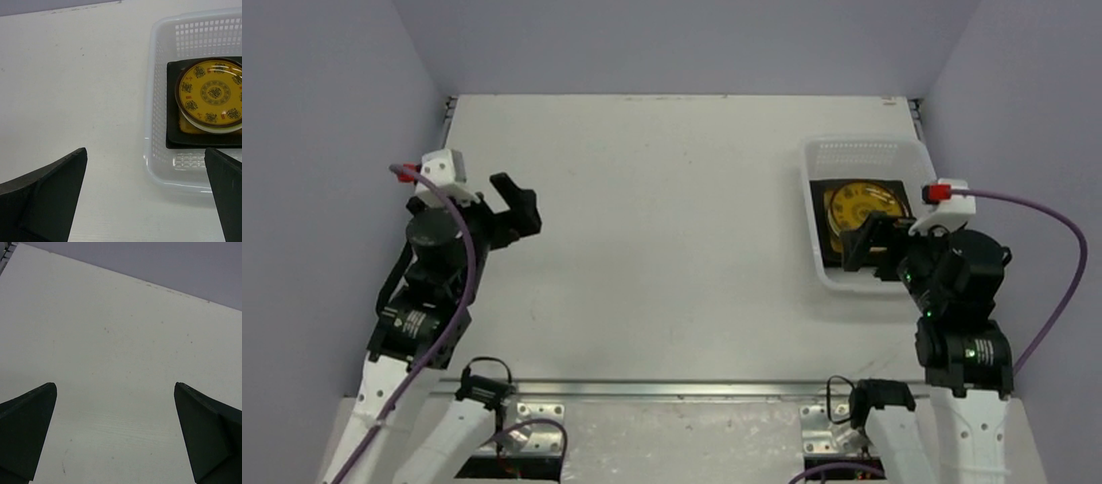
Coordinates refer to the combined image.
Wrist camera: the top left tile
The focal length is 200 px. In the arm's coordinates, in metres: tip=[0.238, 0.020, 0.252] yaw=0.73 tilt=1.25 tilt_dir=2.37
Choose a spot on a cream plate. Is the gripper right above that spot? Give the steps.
Cream plate: at (225, 129)
Spot straight below the gripper: (166, 180)
Gap right in the picture ~ 0.105 m
Gap up in the picture ~ 0.089 m
Picture right, in the arm's axes = (cos(yaw), sin(yaw)) = (cos(0.73), sin(0.73)) = (0.745, 0.667)
Picture up, in the arm's axes = (-sin(yaw), cos(yaw)) = (-0.667, 0.745)
Move = gap right * picture right + gap up * picture up = 0.105 * (0.745, 0.667) + 0.089 * (-0.667, 0.745) = (0.019, 0.136) m
New position = tip + move = (0.238, 0.020) + (0.019, 0.136) = (0.257, 0.156) m
Distance to move = sqrt(0.019**2 + 0.136**2) = 0.137 m
Lined up (within 0.02 m)? 0.137 >= 0.02, so no
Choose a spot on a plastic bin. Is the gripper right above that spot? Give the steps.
Plastic bin: at (154, 101)
Spot straight below the gripper: (166, 180)
Gap right in the picture ~ -0.016 m
Gap up in the picture ~ 0.143 m
Picture right, in the arm's axes = (cos(yaw), sin(yaw)) = (cos(0.73), sin(0.73)) = (0.745, 0.667)
Picture up, in the arm's axes = (-sin(yaw), cos(yaw)) = (-0.667, 0.745)
Move = gap right * picture right + gap up * picture up = -0.016 * (0.745, 0.667) + 0.143 * (-0.667, 0.745) = (-0.107, 0.096) m
New position = tip + move = (0.238, 0.020) + (-0.107, 0.096) = (0.131, 0.116) m
Distance to move = sqrt((-0.107)**2 + 0.096**2) = 0.144 m
Lined up (within 0.02 m)? 0.144 >= 0.02, so no
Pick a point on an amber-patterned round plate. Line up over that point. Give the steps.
Amber-patterned round plate: at (215, 91)
Spot straight below the gripper: (166, 180)
Gap right in the picture ~ 0.098 m
Gap up in the picture ~ 0.166 m
Picture right, in the arm's axes = (cos(yaw), sin(yaw)) = (cos(0.73), sin(0.73)) = (0.745, 0.667)
Picture up, in the arm's axes = (-sin(yaw), cos(yaw)) = (-0.667, 0.745)
Move = gap right * picture right + gap up * picture up = 0.098 * (0.745, 0.667) + 0.166 * (-0.667, 0.745) = (-0.038, 0.189) m
New position = tip + move = (0.238, 0.020) + (-0.038, 0.189) = (0.200, 0.209) m
Distance to move = sqrt((-0.038)**2 + 0.189**2) = 0.193 m
Already lined up (within 0.02 m)? 0.193 >= 0.02, so no
